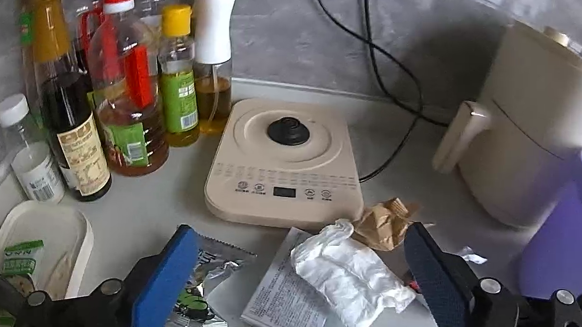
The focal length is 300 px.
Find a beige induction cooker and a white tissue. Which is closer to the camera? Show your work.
Beige induction cooker: pixel (285, 162), depth ~ 34.8 cm
White tissue: pixel (343, 268), depth ~ 23.8 cm
Depths: 23.8 < 34.8
Closer to the camera: white tissue
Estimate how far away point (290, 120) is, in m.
0.389
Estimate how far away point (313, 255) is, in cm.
24.1
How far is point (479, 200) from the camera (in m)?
0.361
